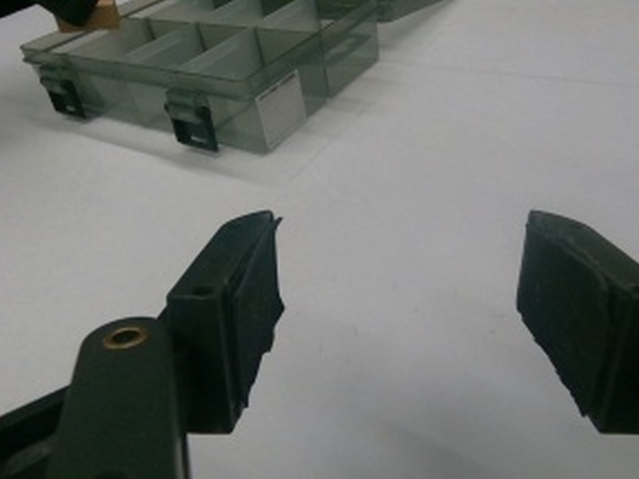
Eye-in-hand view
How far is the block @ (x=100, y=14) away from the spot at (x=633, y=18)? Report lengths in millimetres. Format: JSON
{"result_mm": 351}
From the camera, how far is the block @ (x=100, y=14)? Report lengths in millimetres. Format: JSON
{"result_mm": 312}
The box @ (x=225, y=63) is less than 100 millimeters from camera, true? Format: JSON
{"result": false}
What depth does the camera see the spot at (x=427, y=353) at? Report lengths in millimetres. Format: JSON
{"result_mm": 152}
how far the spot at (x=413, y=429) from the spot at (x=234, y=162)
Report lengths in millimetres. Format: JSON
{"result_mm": 167}
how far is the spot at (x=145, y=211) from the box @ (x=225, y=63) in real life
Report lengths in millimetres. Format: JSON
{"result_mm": 98}
